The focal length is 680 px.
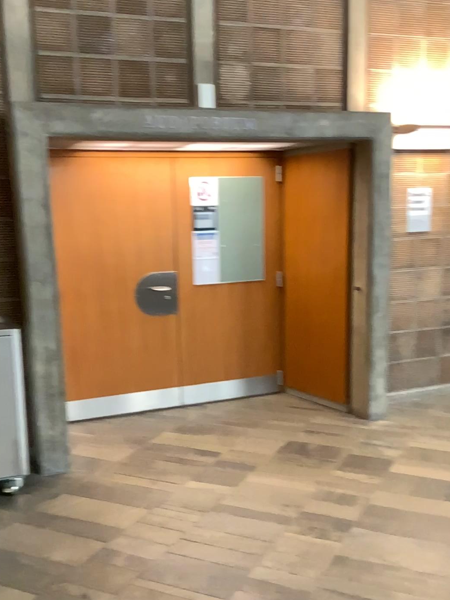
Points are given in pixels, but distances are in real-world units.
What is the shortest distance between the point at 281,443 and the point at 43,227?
7.08ft

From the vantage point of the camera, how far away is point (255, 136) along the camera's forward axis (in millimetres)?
4682

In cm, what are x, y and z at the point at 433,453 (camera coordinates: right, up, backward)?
(136, -100, -447)

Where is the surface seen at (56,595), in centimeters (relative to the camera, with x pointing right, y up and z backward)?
(-73, -127, -287)

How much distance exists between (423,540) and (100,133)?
296cm

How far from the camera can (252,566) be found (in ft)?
10.1

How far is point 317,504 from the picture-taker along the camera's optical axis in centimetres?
372

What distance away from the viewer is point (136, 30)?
178 inches

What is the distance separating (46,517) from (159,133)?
243 cm

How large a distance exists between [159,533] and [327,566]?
877mm

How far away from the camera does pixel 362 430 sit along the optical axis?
16.3 feet

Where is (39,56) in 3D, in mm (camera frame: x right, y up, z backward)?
(-1145, 1503, -4278)

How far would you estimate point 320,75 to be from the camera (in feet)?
16.5

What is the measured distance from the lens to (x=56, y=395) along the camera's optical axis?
4.19m

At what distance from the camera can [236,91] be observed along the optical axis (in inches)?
190

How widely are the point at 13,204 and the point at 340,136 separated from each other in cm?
228

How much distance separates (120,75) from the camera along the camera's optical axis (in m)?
4.51
